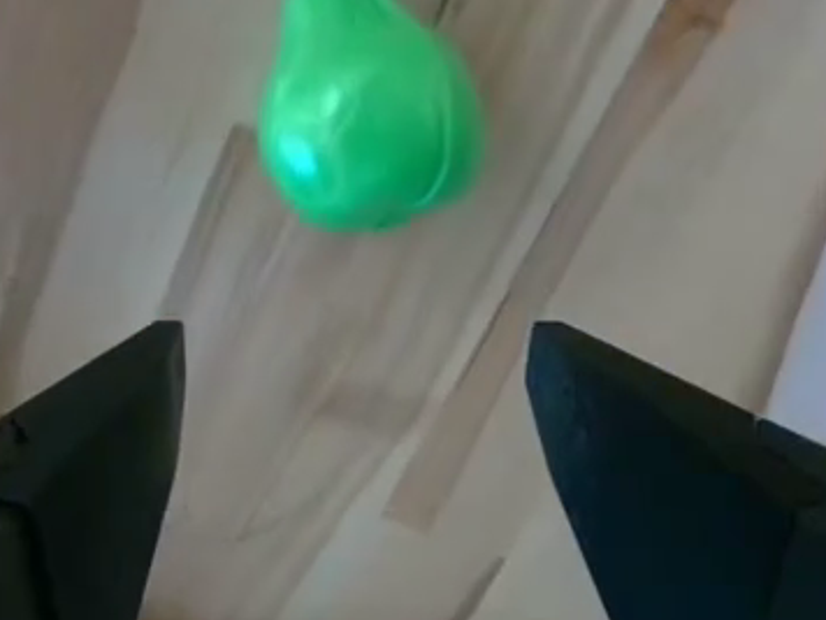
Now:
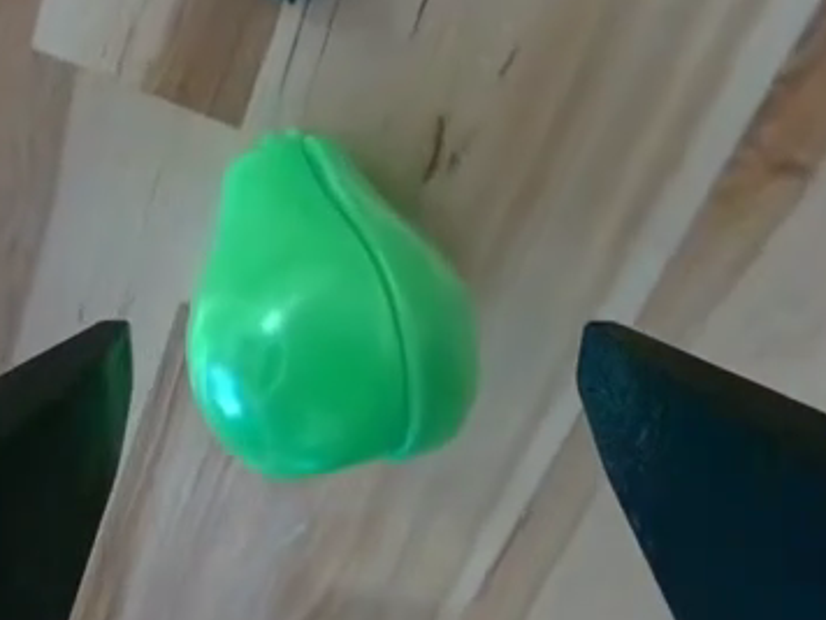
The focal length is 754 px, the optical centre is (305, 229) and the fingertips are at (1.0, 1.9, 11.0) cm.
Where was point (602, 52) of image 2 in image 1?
out of view
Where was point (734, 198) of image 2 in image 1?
[661, 44]
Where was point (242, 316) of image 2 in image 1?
[311, 92]
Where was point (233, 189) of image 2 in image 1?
[300, 3]
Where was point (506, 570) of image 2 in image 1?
[482, 360]
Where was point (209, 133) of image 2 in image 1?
out of view
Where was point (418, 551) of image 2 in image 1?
[415, 344]
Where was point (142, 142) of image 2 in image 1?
out of view
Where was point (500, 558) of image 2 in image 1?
[478, 349]
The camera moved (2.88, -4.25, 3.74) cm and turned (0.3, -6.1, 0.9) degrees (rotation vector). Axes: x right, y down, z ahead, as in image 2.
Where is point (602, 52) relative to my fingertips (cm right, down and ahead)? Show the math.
In image 1: out of view, so can't triangulate
Depth by eye ≈ 13.7 cm
Right of the camera = (x − centre x) × depth / focal length = (602 − 305) × 13.7 / 754 = 5.4 cm
Down from the camera = (y − centre y) × depth / focal length = (52 − 229) × 13.7 / 754 = -3.2 cm
Offset = (right, down, depth) − fingertips = (5.4, -3.2, 13.7) − (1.0, 1.9, 11.0) = (4.4, -5.1, 2.7) cm
If I closed now, would that point be between the fingertips? no
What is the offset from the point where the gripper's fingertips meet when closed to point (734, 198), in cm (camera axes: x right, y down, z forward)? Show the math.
In image 1: (661, 44)
Lens distortion: small
Without the rotation = (661, 44) rotated by (-0.3, 6.1, -0.9) degrees = (761, 31)
Shift in y = 31 − 198 = -167 px
Pixels from centre = 31 − 229 = -198 px
Depth = (focal length × move down − pixels from centre × move ahead) / shift = (754 × (-4.25) − (-198) × 3.74) / (-167) = (-3204.5 − (-740.52)) / (-167) = -2463.98 / (-167) = 14.8 cm
Right of the camera = (x − centre x) × depth / focal length = (734 − 305) × 14.8 / 754 = 8.4 cm
Down from the camera = (y − centre y) × depth / focal length = (198 − 229) × 14.8 / 754 = -0.6 cm
Offset = (right, down, depth) − fingertips = (8.4, -0.6, 14.8) − (1.0, 1.9, 11.0) = (7.4, -2.5, 3.8) cm
If I closed now, would that point be between the fingertips? no
